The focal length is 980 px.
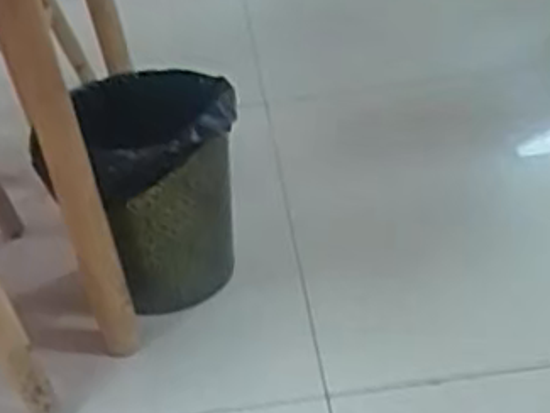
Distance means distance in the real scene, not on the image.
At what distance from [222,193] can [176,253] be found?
3.96 inches

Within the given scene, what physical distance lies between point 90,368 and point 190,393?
0.15 m

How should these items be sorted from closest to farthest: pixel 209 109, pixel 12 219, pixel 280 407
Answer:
1. pixel 280 407
2. pixel 209 109
3. pixel 12 219

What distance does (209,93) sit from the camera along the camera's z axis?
1.25 meters

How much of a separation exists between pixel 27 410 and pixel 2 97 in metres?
0.76

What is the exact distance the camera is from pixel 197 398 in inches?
44.19

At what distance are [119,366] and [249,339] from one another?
0.16 m

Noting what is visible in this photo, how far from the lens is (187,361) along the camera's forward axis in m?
1.19

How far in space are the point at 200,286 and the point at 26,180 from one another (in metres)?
0.46

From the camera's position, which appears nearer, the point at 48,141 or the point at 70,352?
the point at 48,141

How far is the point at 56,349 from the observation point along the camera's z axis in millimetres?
1262

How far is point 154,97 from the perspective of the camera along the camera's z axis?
1272mm

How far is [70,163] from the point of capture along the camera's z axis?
44.02 inches

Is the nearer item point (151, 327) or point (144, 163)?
point (144, 163)

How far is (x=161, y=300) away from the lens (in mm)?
1276

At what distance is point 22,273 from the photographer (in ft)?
4.84

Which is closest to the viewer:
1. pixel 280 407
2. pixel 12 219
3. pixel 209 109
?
pixel 280 407

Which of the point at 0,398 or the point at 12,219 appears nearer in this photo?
the point at 0,398

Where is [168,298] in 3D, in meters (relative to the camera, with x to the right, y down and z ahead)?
(-0.137, 0.118, 1.276)

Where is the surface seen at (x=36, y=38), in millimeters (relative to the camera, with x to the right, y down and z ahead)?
(-270, -190, 1096)

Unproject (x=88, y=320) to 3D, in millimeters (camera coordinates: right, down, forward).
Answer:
(-237, 145, 1264)

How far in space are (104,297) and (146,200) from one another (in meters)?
0.13

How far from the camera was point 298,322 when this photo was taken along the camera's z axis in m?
1.21
